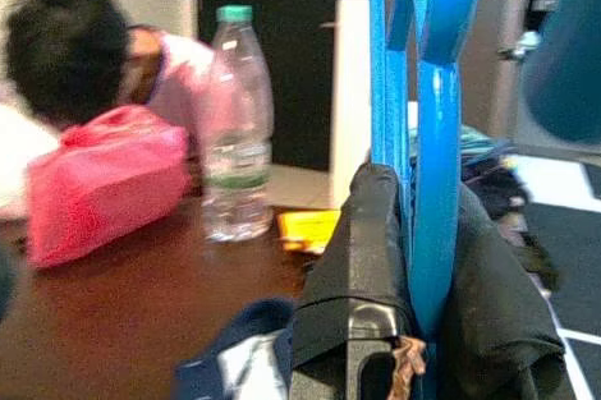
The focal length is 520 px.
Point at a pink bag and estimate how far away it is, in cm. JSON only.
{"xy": [114, 178], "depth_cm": 55.2}
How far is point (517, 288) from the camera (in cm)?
6.6
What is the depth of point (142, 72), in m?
0.927
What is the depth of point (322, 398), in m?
0.058
